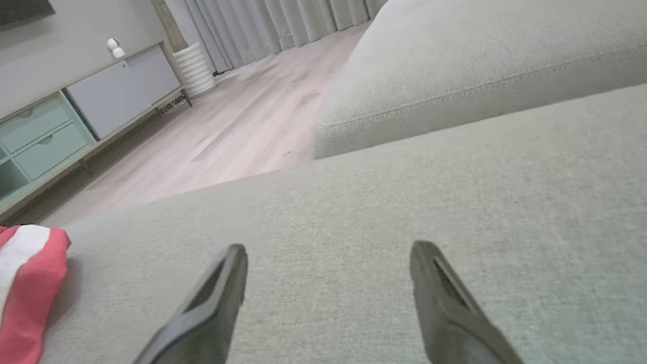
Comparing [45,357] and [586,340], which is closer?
[586,340]

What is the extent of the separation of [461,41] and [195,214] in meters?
0.44

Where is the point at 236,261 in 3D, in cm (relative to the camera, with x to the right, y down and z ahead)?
(-2.1, 1.9, 9.6)

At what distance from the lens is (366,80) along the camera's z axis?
0.61 m

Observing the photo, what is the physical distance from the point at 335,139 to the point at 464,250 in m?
0.41

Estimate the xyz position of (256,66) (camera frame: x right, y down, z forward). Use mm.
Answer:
(-568, -975, 3576)

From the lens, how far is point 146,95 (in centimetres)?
271.2

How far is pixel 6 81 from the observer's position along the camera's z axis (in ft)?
7.50

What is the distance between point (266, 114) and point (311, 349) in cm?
201.1

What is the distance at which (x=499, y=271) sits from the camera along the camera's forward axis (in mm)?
166

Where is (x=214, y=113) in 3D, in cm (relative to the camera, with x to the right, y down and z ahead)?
(-68.7, -42.4, 260.1)

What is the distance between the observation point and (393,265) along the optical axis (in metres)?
0.19

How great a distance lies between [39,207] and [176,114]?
46.47 inches

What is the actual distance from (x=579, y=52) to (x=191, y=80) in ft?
10.49

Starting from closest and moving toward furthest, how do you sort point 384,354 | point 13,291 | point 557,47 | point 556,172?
point 384,354 < point 556,172 < point 13,291 < point 557,47

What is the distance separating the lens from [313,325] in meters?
0.18

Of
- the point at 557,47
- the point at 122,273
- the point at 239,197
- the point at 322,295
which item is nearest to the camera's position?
the point at 322,295

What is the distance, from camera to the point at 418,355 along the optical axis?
14.5 centimetres

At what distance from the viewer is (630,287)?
0.14m

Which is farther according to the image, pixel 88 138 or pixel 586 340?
pixel 88 138

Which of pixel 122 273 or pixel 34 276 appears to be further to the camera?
pixel 122 273

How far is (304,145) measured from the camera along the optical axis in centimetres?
150.3

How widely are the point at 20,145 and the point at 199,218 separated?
2082mm
